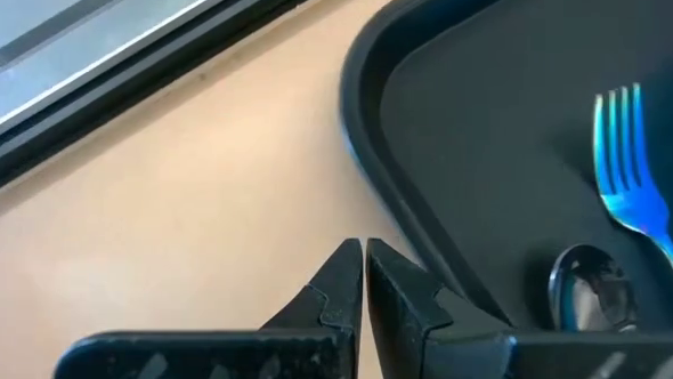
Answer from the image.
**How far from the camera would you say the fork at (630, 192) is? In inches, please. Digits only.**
6.9

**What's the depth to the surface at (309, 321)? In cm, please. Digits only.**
6.0

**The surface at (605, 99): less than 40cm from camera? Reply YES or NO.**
YES

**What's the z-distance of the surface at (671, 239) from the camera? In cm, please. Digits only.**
16.9

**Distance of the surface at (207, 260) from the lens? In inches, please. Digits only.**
6.9

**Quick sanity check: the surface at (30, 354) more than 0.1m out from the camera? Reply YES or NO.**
YES

